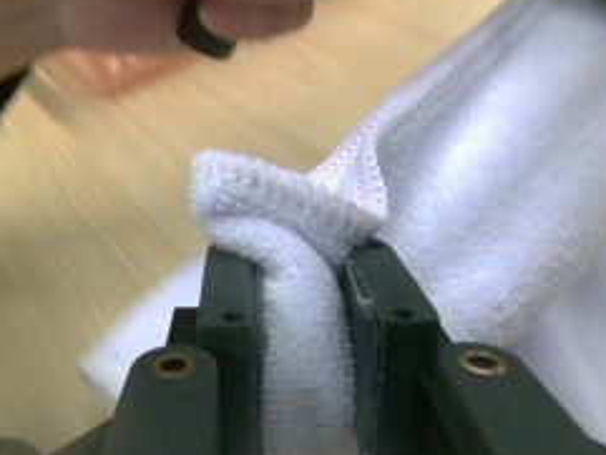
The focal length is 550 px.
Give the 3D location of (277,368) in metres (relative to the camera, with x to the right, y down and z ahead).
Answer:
(-0.004, 0.022, 0.083)

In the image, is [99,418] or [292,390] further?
[99,418]

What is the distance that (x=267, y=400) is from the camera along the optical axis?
0.268ft

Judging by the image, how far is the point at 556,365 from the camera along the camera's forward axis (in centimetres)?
19.7

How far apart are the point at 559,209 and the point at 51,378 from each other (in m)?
0.195

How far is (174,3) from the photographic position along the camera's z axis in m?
0.190

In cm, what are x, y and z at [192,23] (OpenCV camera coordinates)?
(-4.0, -7.2, 19.3)

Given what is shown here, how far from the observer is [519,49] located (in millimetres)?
144

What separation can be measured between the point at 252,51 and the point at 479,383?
351mm

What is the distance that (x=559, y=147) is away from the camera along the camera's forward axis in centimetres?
14.7

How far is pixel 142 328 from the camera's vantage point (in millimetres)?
223

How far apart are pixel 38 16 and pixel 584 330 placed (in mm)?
222

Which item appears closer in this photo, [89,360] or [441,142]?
[441,142]

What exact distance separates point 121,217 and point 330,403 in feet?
0.730

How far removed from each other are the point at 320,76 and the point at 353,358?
11.23 inches

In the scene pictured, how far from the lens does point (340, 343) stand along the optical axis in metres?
0.087

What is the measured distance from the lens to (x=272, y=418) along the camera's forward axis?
0.267 feet

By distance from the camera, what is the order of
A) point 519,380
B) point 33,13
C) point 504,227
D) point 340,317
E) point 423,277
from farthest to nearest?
1. point 33,13
2. point 504,227
3. point 423,277
4. point 340,317
5. point 519,380

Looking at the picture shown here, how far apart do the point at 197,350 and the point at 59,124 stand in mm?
333

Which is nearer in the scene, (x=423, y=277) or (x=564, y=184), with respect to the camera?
(x=423, y=277)

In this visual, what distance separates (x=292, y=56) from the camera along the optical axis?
0.369m

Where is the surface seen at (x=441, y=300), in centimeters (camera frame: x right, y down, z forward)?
(2.7, 1.5, 11.3)

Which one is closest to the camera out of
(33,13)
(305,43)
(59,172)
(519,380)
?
(519,380)
